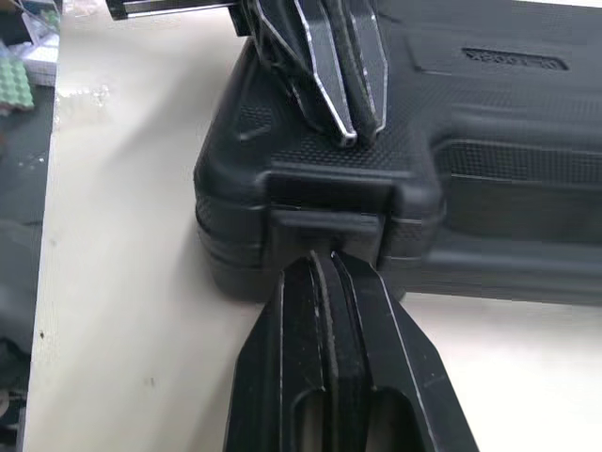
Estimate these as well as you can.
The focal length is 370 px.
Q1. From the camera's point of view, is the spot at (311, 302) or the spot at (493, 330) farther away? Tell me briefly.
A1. the spot at (493, 330)

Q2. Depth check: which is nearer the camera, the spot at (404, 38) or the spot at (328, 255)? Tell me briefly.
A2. The spot at (328, 255) is the nearer one.

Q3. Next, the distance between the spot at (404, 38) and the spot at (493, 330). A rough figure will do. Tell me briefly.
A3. Somewhere around 11 centimeters.

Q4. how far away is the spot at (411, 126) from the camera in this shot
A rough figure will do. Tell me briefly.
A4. It's about 10 centimeters away.

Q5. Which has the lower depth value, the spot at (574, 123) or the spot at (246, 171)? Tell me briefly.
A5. Looks like the spot at (246, 171).

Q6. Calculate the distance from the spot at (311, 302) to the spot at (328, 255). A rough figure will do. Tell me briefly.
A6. They're about 3 centimeters apart.

